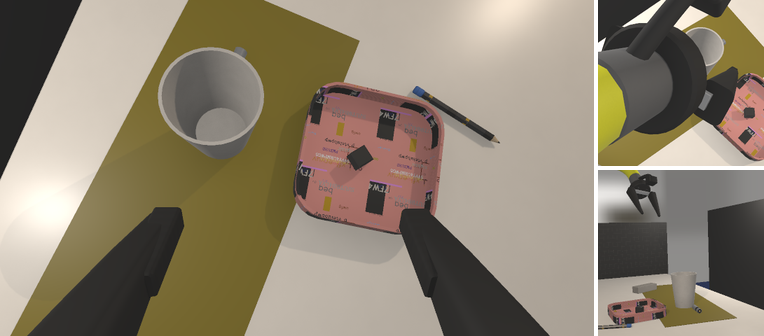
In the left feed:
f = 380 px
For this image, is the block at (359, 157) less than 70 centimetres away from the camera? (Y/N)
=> Y
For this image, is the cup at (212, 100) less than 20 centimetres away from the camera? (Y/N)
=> N
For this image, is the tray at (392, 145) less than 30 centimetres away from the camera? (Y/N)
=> N
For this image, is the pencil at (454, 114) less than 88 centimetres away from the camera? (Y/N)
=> Y
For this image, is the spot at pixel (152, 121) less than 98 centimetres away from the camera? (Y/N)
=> Y
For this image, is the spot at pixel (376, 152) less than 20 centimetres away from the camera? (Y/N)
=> N
